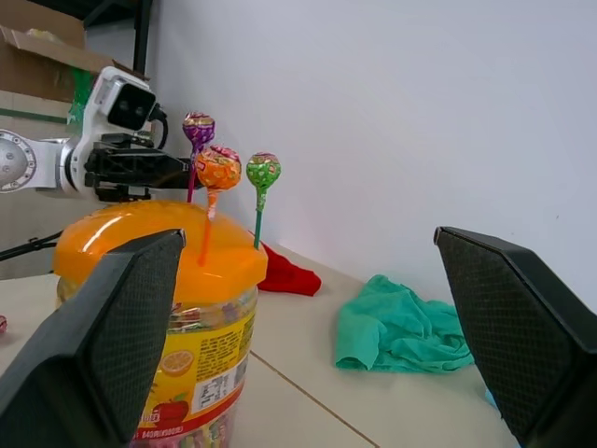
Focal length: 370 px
Question: please estimate depth for point (207, 154)
[centimeters] Roughly is fine. Answer in a sentence.
Answer: The distance between the camera and point (207, 154) comes out to 21 cm.

Question: Which is closer to where the photo was taken from, point (241, 332) or point (148, 291)? Answer in a sentence.
Answer: The nearer to the camera, of point (241, 332) and point (148, 291), is point (148, 291).

Question: How much depth separates point (349, 406) from point (396, 303)? [centimeters] Roughly is fine. Answer in a sentence.
Answer: Point (396, 303) sits deeper in the scene than point (349, 406), by 15 cm.

